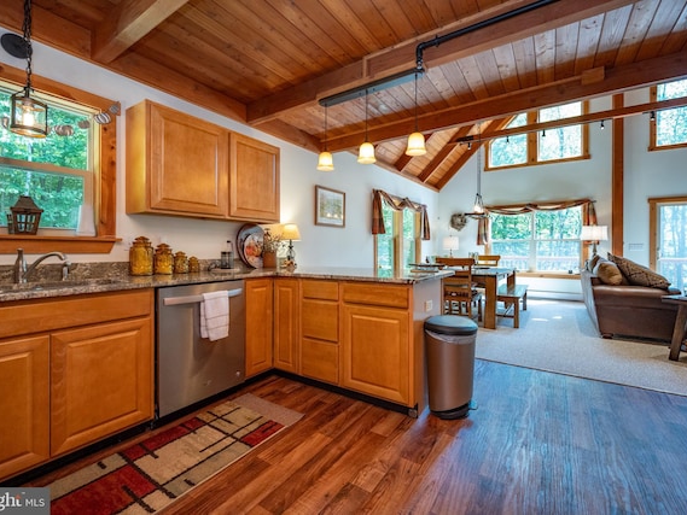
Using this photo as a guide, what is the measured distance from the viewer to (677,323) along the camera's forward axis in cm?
310

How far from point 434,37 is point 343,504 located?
289 centimetres

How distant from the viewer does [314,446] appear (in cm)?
186

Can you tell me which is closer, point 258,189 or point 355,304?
point 355,304

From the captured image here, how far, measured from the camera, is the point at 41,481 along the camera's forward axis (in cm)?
162

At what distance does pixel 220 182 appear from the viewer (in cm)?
279

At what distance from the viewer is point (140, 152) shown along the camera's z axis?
7.80 feet

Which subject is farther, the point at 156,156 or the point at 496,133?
the point at 496,133

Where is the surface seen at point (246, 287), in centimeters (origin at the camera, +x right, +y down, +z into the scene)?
(-76, 24, 257)

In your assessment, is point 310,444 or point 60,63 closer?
point 310,444

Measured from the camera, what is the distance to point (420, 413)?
221 centimetres

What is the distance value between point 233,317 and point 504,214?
22.6ft

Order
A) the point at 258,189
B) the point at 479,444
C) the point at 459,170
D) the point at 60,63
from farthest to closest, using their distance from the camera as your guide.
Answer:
the point at 459,170 > the point at 258,189 > the point at 60,63 > the point at 479,444

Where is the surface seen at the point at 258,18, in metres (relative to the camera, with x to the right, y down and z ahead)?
(-0.57, -1.64, 2.24)

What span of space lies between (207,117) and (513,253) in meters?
6.93

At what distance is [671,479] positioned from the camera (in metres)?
1.53

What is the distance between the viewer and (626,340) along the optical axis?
12.4 ft

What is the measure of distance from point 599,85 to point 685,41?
0.58 m

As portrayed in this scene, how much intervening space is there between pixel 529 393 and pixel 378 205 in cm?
382

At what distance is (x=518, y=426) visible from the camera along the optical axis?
2036 mm

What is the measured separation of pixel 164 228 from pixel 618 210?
25.7ft

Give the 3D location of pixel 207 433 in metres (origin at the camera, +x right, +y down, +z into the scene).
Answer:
(-0.83, 1.08, 2.00)

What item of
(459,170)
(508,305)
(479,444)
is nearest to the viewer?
(479,444)
